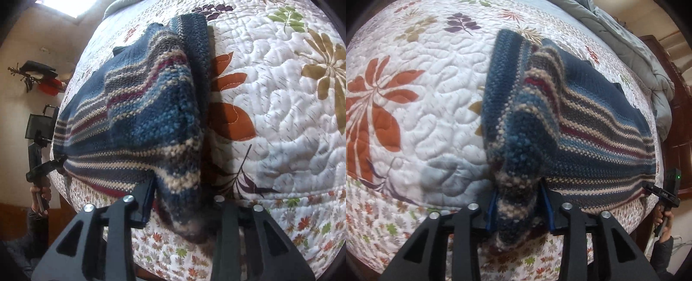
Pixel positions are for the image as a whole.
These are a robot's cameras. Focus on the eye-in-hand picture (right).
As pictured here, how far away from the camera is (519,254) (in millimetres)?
111

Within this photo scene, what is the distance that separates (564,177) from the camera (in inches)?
4.82

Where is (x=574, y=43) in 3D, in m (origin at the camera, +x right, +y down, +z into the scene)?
(0.156, -0.293, 0.267)

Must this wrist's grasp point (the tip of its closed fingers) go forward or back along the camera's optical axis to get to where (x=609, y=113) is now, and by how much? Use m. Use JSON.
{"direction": "forward", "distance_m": 0.027}

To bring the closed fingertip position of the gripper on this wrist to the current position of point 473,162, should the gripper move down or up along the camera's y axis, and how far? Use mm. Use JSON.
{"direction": "up", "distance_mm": 21}

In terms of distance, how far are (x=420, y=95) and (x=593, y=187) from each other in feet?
0.68

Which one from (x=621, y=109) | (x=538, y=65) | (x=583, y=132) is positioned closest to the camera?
(x=538, y=65)

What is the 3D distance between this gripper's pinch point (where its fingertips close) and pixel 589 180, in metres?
0.08

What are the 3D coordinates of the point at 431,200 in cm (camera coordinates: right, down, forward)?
(-7.3, 4.5, 8.8)

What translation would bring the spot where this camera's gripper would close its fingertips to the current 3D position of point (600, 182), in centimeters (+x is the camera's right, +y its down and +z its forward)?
(10.1, 0.9, 0.8)

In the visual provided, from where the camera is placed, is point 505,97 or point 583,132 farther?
point 583,132

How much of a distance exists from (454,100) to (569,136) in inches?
4.66

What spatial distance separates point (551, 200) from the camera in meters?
0.08

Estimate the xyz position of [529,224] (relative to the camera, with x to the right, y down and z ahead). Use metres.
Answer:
(0.008, 0.058, 0.087)

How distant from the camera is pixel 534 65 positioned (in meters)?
0.08

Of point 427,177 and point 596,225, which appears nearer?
point 596,225

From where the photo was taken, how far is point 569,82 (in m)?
0.14

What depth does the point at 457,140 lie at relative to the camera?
0.344 feet

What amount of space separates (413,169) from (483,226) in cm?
7.5

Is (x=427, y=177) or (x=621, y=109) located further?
(x=621, y=109)

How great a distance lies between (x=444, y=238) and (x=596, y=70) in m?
0.29

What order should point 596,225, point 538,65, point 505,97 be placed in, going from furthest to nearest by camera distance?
point 505,97 > point 538,65 > point 596,225

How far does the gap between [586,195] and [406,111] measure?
0.20 m

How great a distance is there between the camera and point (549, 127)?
86 millimetres

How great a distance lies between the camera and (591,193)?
13.1 centimetres

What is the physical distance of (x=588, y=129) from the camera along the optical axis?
0.14 m

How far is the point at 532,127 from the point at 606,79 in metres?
0.22
